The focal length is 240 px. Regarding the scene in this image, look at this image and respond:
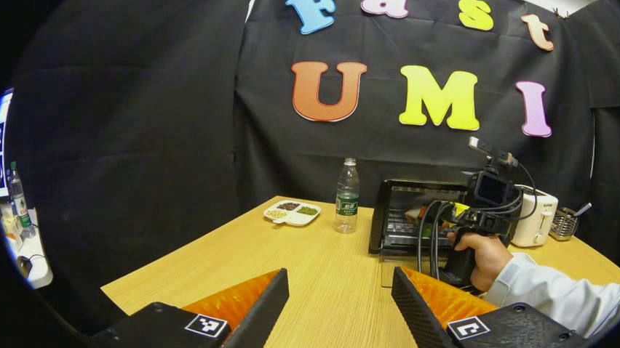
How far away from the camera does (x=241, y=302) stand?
3.84 inches

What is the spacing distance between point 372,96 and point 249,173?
0.626 m

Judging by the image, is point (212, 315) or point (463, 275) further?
point (463, 275)

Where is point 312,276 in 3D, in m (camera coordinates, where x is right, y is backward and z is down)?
(-0.001, -0.385, 0.211)

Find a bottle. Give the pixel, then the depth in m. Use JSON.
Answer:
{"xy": [347, 195], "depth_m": 0.572}

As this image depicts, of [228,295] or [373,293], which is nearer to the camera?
[228,295]

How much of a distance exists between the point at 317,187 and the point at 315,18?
2.861 feet

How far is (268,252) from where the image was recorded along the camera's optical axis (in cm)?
46.8

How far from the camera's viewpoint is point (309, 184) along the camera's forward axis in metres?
0.931

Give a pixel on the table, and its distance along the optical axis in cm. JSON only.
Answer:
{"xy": [320, 284], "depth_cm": 36.0}

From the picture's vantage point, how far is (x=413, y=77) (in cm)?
77.9

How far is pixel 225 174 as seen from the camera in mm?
933

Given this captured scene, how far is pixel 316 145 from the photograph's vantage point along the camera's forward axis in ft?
2.961

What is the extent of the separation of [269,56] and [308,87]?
260mm

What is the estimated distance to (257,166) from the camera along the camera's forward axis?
0.982m

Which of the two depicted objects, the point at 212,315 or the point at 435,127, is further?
the point at 435,127

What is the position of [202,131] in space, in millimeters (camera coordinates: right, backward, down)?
(-417, -814, -179)

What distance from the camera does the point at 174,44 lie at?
61.0cm

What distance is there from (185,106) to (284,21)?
2.058 feet
